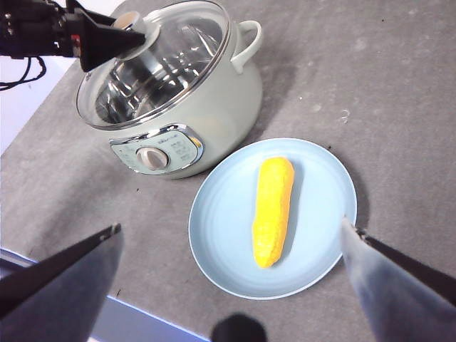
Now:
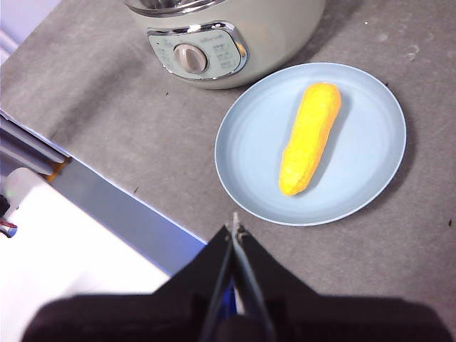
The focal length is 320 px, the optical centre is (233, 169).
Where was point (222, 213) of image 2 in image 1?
[206, 299]
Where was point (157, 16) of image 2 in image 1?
[117, 129]
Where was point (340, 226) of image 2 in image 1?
[319, 289]
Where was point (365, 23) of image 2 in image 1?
[300, 98]
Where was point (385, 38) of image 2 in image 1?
[320, 108]
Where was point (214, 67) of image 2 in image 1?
[175, 161]
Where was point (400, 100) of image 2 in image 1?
[343, 160]
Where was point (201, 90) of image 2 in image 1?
[169, 181]
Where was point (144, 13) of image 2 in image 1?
[104, 128]
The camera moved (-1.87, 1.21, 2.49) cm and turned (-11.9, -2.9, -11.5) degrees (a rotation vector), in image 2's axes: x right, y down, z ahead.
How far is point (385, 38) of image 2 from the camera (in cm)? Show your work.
Same point in image 1: (320, 108)
Lens distortion: small
With the camera's turn undone = (320, 108) rotated by (11.9, 2.9, 11.5) degrees = (362, 56)
Shift in x = 362 − 385 = -23 px
Pixels from centre = 362 − 233 = 129 px
Depth = (focal length × move right − pixels from centre × move ahead) / shift = (320 × (-1.87) − 129 × 2.49) / (-23) = (-598.4 − 321.21) / (-23) = -919.61 / (-23) = 40.0 cm
